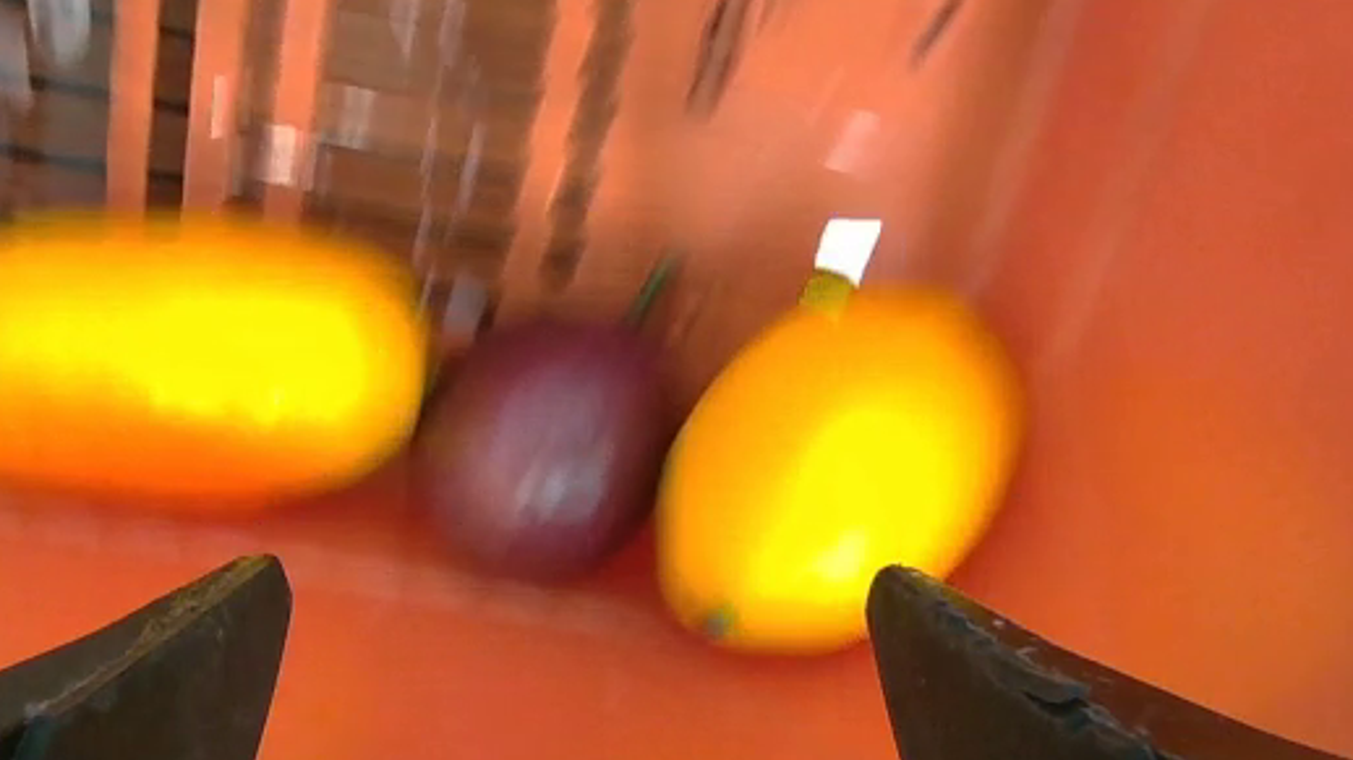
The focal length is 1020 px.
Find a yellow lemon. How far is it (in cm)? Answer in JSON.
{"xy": [844, 453], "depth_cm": 20.3}
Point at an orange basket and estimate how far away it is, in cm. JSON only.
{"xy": [544, 50], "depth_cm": 23.8}
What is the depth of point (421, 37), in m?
0.235
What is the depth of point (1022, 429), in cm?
22.1
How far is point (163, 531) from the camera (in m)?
0.222
